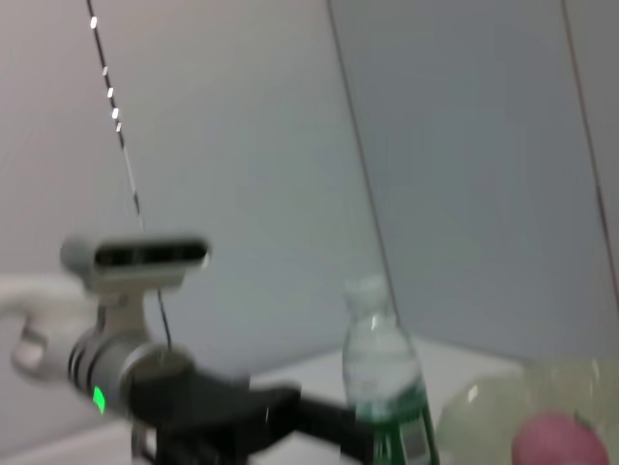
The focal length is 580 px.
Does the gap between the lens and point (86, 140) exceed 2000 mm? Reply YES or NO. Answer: NO
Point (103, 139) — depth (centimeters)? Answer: around 80.0 cm
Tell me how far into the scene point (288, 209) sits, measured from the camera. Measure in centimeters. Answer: around 89.2 cm
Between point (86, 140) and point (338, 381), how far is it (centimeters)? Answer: around 46.4 cm
